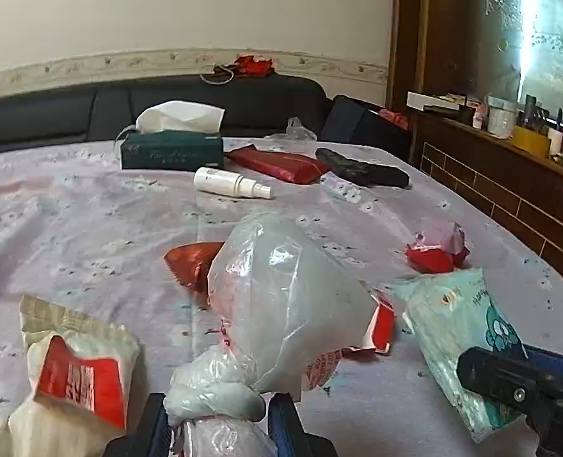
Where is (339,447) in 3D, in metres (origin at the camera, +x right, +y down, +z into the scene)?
(0.031, 0.103, 0.167)

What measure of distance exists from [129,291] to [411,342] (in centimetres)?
20.4

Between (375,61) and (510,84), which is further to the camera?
(375,61)

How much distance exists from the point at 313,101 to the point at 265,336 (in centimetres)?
164.6

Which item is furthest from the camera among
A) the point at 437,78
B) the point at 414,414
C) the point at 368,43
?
the point at 368,43

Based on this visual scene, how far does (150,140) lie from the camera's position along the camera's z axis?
52.4 cm

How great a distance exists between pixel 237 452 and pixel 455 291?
0.405ft

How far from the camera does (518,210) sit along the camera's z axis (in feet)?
2.833

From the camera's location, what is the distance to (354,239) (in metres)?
0.395

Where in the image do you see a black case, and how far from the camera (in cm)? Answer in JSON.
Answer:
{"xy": [363, 172], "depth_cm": 58.1}

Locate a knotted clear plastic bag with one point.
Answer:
[279,305]

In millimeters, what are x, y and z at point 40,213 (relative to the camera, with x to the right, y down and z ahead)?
(-267, -27, 385)

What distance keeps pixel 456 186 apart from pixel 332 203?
82.5 cm

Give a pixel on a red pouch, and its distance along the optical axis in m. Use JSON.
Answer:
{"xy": [277, 163], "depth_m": 0.587}

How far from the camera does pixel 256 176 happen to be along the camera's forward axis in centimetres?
56.1

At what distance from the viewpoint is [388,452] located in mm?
167

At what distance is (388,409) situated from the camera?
0.194 metres

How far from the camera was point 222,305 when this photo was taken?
0.107 meters

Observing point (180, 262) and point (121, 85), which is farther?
point (121, 85)

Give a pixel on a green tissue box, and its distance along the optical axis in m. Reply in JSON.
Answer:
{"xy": [172, 149], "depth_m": 0.524}

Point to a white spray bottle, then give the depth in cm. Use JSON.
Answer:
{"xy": [228, 182], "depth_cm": 46.6}

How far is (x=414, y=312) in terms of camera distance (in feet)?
0.581
